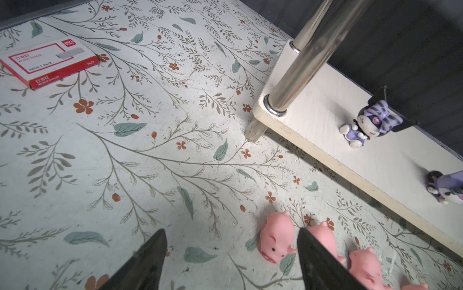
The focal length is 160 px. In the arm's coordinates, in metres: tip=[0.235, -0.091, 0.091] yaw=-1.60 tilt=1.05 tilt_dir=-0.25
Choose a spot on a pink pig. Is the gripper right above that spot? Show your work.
Pink pig: pixel (277, 234)
Spot straight below the gripper: (200, 244)
Error right in the picture: about 0.072 m
Error up in the picture: about 0.008 m
Picture right, in the arm's axes = (cos(yaw), sin(yaw)) = (cos(-1.60), sin(-1.60)) = (-0.029, -1.000)
Picture up, in the arm's axes = (-sin(yaw), cos(yaw)) = (1.000, -0.029)
Move = error right * picture right + error up * picture up = 0.072 * (-0.029, -1.000) + 0.008 * (1.000, -0.029) = (0.006, -0.072) m
Goal = tip + move = (0.235, -0.091) + (0.006, -0.072) = (0.241, -0.163) m
Length of the move = sqrt(0.006^2 + (-0.072)^2) = 0.072 m
Lined up (within 0.02 m)? 0.072 >= 0.02, so no
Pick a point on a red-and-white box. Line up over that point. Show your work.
Red-and-white box: pixel (39, 64)
Spot straight below the gripper: (200, 244)
Error right in the picture: about -0.188 m
Error up in the picture: about 0.152 m
Picture right, in the arm's axes = (cos(yaw), sin(yaw)) = (cos(-1.60), sin(-1.60)) = (-0.029, -1.000)
Picture up, in the arm's axes = (-sin(yaw), cos(yaw)) = (1.000, -0.029)
Move = error right * picture right + error up * picture up = -0.188 * (-0.029, -1.000) + 0.152 * (1.000, -0.029) = (0.157, 0.184) m
Goal = tip + move = (0.235, -0.091) + (0.157, 0.184) = (0.392, 0.093) m
Length of the move = sqrt(0.157^2 + 0.184^2) = 0.242 m
Lined up before the move (within 0.02 m)? 0.242 >= 0.02, so no
